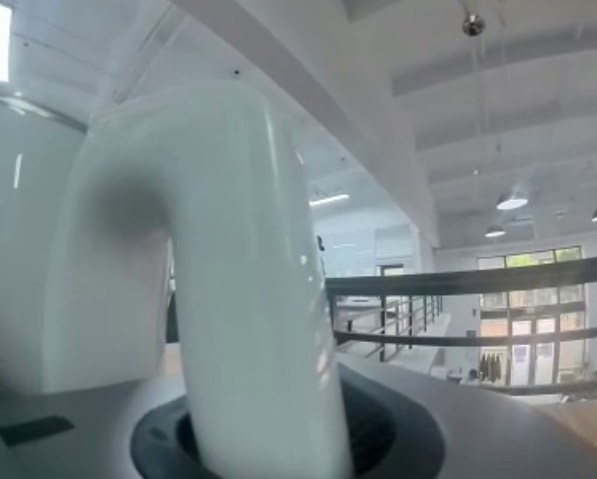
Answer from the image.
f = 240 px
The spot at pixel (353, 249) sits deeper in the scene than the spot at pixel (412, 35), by 3.66 m.
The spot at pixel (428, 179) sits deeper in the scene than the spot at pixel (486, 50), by 2.96 m.
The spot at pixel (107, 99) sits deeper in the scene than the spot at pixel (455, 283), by 1.82 m.
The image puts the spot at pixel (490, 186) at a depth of 4.68 m.
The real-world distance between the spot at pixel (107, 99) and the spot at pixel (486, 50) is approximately 5.24 m.
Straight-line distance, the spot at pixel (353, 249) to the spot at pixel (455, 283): 5.10 m.
